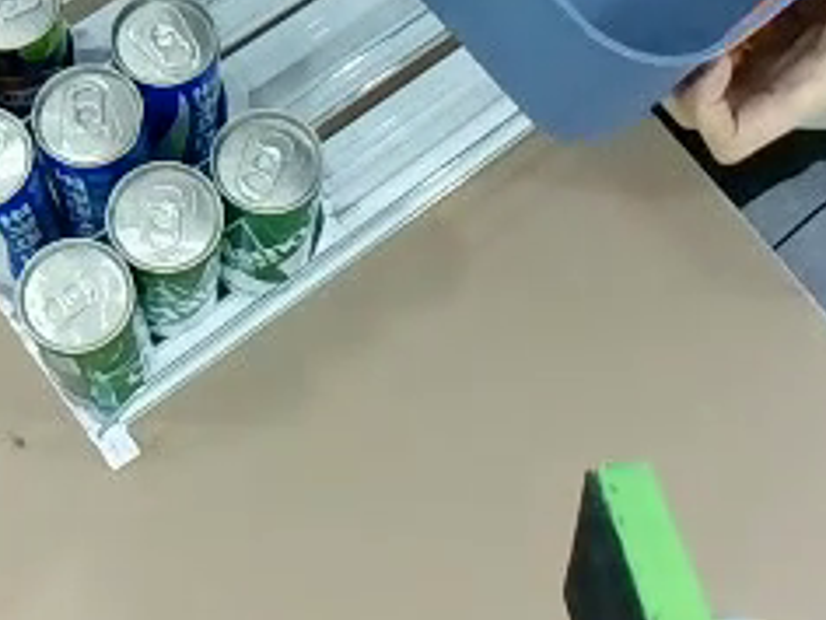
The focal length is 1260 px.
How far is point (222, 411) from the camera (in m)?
0.662
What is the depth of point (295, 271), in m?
0.650
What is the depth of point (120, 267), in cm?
54.4
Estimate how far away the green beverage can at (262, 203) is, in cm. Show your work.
Real size: about 4.2 cm
Opposite edges: (225, 203), (320, 203)
Size in pixels = 320 - 225 = 95 px
Depth = focal length * real size / size in pixels = 1260 * 4.2 / 95 = 55.7 cm
